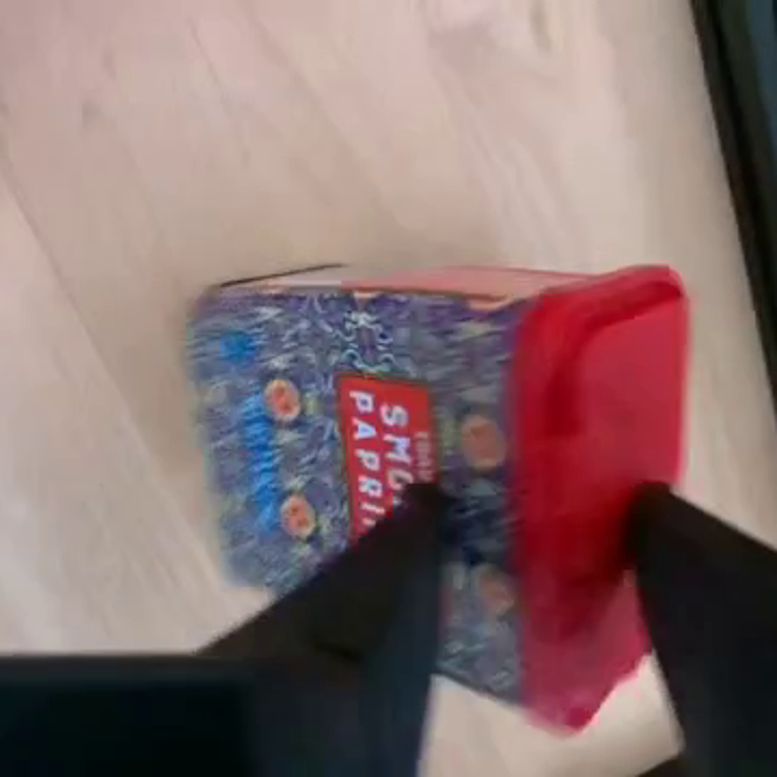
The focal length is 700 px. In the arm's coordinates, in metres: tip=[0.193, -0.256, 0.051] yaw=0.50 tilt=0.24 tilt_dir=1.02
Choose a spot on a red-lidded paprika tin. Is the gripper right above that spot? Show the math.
Red-lidded paprika tin: at (475, 443)
Spot straight below the gripper: (531, 509)
Error right in the image: about -0.012 m
Error up in the image: about 0.014 m
Image right, in the arm's axes = (cos(yaw), sin(yaw)) = (cos(0.50), sin(0.50)) = (0.878, 0.479)
Image up, in the arm's axes = (-sin(yaw), cos(yaw)) = (-0.479, 0.878)
Move = error right * image right + error up * image up = -0.012 * (0.878, 0.479) + 0.014 * (-0.479, 0.878) = (-0.017, 0.007) m
New position = tip + move = (0.193, -0.256) + (-0.017, 0.007) = (0.176, -0.249) m
Length of the move = sqrt((-0.017)^2 + 0.007^2) = 0.018 m
Lined up (within 0.02 m)? 0.018 < 0.02, so yes
